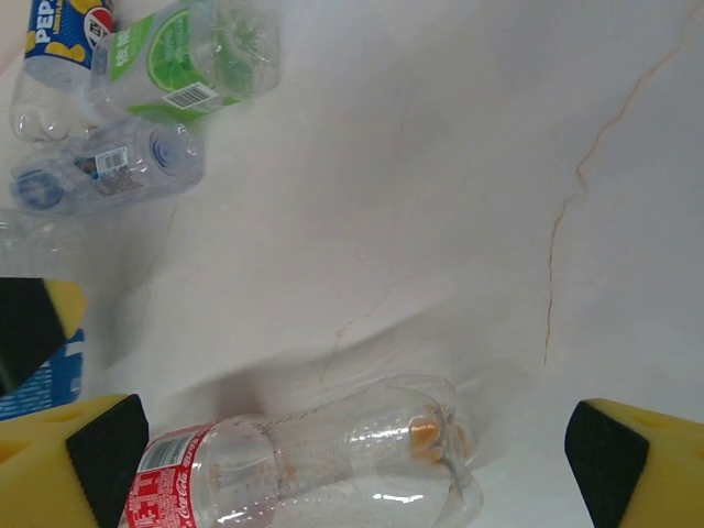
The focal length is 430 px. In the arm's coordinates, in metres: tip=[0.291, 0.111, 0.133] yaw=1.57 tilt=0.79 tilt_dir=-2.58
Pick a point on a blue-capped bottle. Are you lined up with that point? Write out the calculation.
Blue-capped bottle: pixel (67, 28)
Going straight down, the gripper lands at: (477, 378)
Gap right in the image ~ -0.291 m
Gap up in the image ~ 0.258 m
Image right, in the arm's axes = (cos(yaw), sin(yaw)) = (cos(1.57), sin(1.57)) = (0.001, 1.000)
Image up, in the arm's axes = (-sin(yaw), cos(yaw)) = (-1.000, 0.001)
Move = gap right * image right + gap up * image up = -0.291 * (0.001, 1.000) + 0.258 * (-1.000, 0.001) = (-0.258, -0.291) m
Goal = tip + move = (0.291, 0.111) + (-0.258, -0.291) = (0.033, -0.180) m
Distance to move = sqrt((-0.258)**2 + (-0.291)**2) = 0.389 m
Lined up (within 0.02 m)? 0.389 >= 0.02, so no
